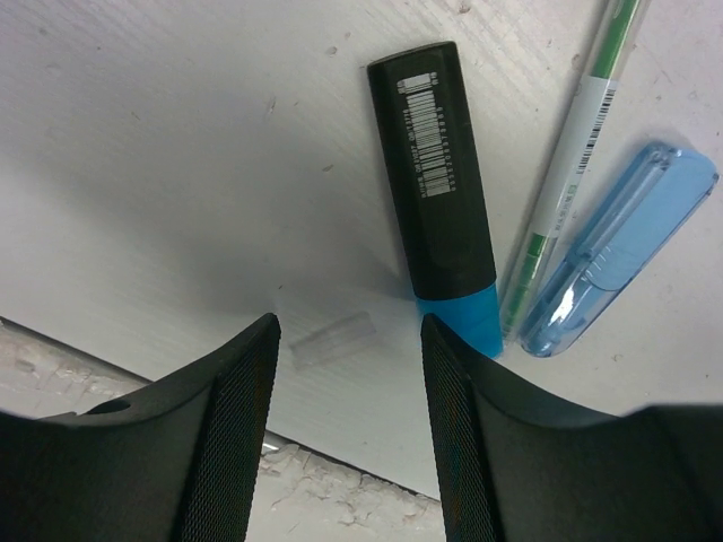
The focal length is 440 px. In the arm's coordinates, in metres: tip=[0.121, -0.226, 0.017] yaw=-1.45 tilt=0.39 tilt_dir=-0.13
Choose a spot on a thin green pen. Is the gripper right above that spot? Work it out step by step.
Thin green pen: at (621, 22)
Where the gripper would land: (341, 323)
Offset right in the image ≈ 0.078 m
Offset up in the image ≈ 0.098 m
Image right, in the arm's axes = (cos(yaw), sin(yaw)) = (cos(-1.45), sin(-1.45)) = (0.121, -0.993)
Image up, in the arm's axes = (-sin(yaw), cos(yaw)) = (0.993, 0.121)
Move = offset right × image right + offset up × image up = 0.078 × (0.121, -0.993) + 0.098 × (0.993, 0.121) = (0.107, -0.066) m
Target = tip + move = (0.121, -0.226) + (0.107, -0.066) = (0.228, -0.292) m
Distance to move = √(0.107² + (-0.066)²) = 0.126 m
Lined up (within 0.02 m)? 0.126 ≥ 0.02, so no
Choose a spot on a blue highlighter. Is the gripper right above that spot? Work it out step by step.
Blue highlighter: at (418, 87)
Where the gripper would land: (341, 323)
Offset right in the image ≈ 0.021 m
Offset up in the image ≈ 0.081 m
Image right, in the arm's axes = (cos(yaw), sin(yaw)) = (cos(-1.45), sin(-1.45)) = (0.121, -0.993)
Image up, in the arm's axes = (-sin(yaw), cos(yaw)) = (0.993, 0.121)
Move = offset right × image right + offset up × image up = 0.021 × (0.121, -0.993) + 0.081 × (0.993, 0.121) = (0.083, -0.011) m
Target = tip + move = (0.121, -0.226) + (0.083, -0.011) = (0.204, -0.237) m
Distance to move = √(0.083² + (-0.011)²) = 0.084 m
Lined up (within 0.02 m)? 0.084 ≥ 0.02, so no
